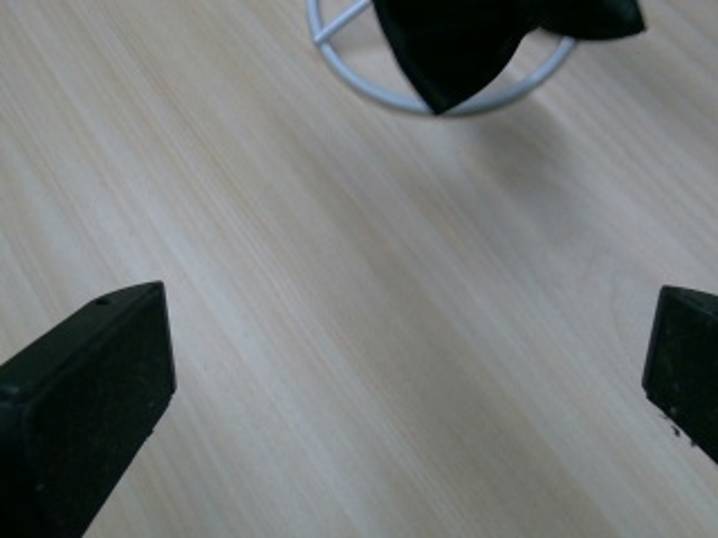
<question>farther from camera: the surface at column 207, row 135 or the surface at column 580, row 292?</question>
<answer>surface at column 207, row 135</answer>
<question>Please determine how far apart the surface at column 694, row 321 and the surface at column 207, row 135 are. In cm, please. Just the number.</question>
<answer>22.0</answer>
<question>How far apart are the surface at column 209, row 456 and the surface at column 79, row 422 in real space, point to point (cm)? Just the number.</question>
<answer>15.7</answer>
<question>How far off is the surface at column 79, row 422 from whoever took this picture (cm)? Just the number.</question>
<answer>6.4</answer>
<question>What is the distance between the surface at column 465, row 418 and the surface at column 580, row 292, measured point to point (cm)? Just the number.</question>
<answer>7.2</answer>
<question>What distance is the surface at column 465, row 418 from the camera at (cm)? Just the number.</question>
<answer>20.0</answer>
